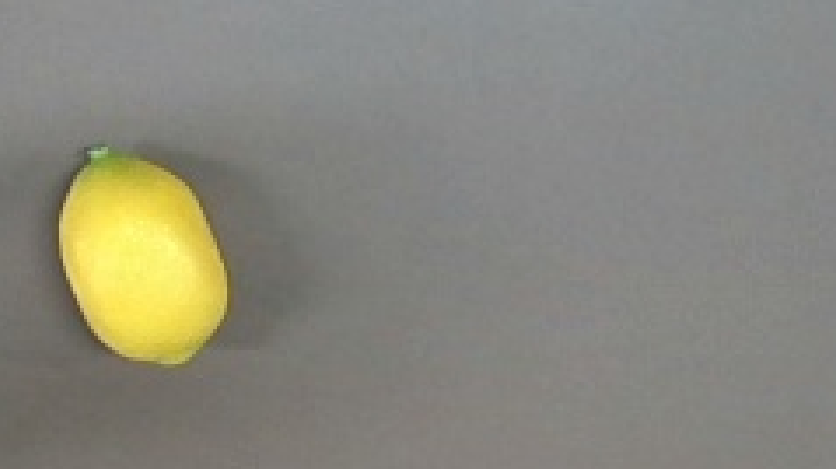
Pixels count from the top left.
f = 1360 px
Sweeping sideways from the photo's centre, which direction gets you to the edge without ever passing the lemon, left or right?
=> right
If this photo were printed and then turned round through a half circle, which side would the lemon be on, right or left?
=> right
